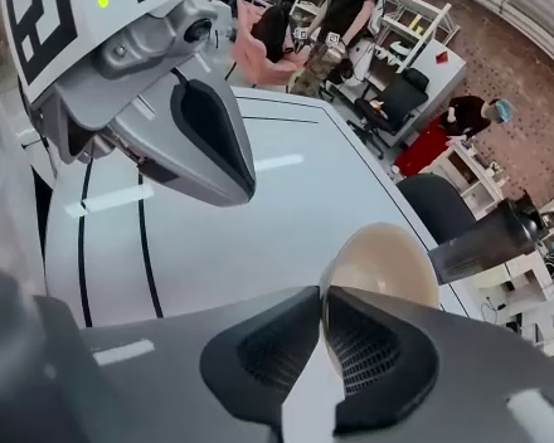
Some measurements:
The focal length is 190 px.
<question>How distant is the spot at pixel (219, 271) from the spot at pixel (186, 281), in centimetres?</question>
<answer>3.5 centimetres</answer>
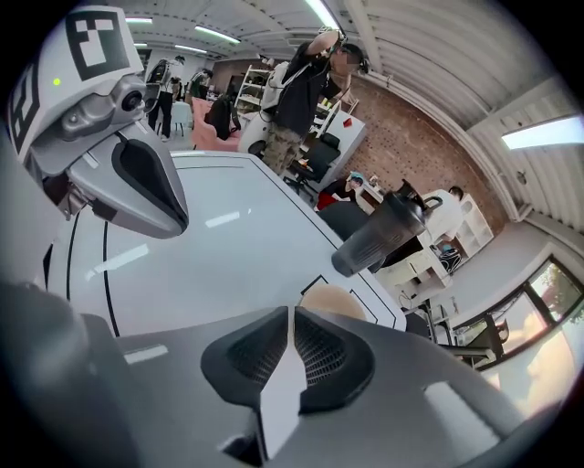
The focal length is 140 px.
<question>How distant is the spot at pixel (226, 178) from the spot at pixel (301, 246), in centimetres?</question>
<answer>26.8 centimetres</answer>
